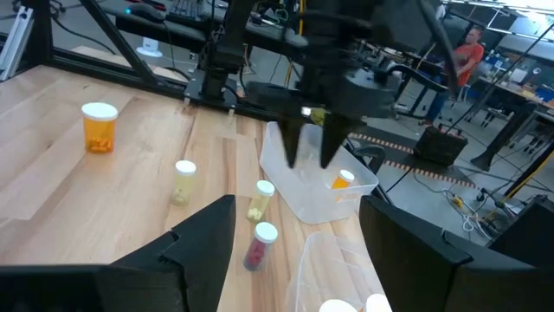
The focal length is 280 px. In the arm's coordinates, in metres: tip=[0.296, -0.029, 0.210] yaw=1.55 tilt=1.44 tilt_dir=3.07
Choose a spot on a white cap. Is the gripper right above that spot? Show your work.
White cap: pixel (99, 112)
Spot straight below the gripper: below the image
Offset right in the image ~ -0.228 m
Offset up in the image ~ 0.289 m
Image right, in the arm's axes = (cos(yaw), sin(yaw)) = (cos(1.55), sin(1.55)) = (0.021, 1.000)
Image up, in the arm's axes = (-sin(yaw), cos(yaw)) = (-1.000, 0.021)
Move = offset right * image right + offset up * image up = -0.228 * (0.021, 1.000) + 0.289 * (-1.000, 0.021) = (-0.294, -0.222) m
Goal = tip + move = (0.296, -0.029) + (-0.294, -0.222) = (0.002, -0.251) m
Length of the move = sqrt((-0.294)**2 + (-0.222)**2) = 0.368 m
Lined up (within 0.02 m)? 0.368 >= 0.02, so no
